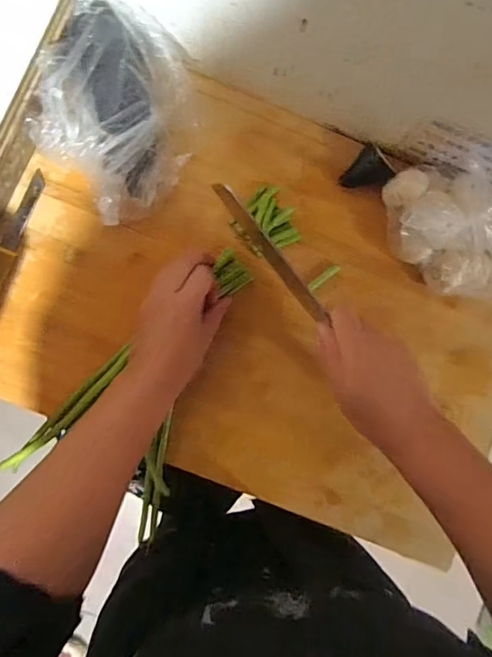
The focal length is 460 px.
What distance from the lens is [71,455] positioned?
1.127 ft

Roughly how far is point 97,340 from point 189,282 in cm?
13.4

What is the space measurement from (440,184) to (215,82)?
0.854 feet

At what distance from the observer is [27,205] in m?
0.460

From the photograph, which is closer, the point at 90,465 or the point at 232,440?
the point at 90,465

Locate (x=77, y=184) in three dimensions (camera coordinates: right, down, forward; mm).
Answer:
(-175, -152, 465)

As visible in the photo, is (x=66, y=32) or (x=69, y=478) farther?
(x=66, y=32)

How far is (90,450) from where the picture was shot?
0.352 metres

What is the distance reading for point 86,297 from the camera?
479mm

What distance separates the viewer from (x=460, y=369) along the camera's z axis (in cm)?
50.3

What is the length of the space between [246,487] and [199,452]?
0.060 meters

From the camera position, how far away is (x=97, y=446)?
1.168ft

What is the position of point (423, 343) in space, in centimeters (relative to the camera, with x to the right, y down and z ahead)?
(19.4, 1.2, 50.4)

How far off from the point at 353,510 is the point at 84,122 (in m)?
0.458

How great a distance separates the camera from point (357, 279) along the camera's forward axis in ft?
1.672

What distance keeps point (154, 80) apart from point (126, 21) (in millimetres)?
55

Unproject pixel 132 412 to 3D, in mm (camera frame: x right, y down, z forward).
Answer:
(-90, 63, 380)

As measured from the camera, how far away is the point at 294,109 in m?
0.478

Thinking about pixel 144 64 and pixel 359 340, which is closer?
pixel 359 340

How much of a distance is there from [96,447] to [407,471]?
9.08 inches

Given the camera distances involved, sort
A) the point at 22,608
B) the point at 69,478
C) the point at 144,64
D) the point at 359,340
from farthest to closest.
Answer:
the point at 144,64 → the point at 359,340 → the point at 69,478 → the point at 22,608

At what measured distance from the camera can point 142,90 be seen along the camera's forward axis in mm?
403

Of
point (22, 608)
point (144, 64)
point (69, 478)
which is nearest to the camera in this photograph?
point (22, 608)
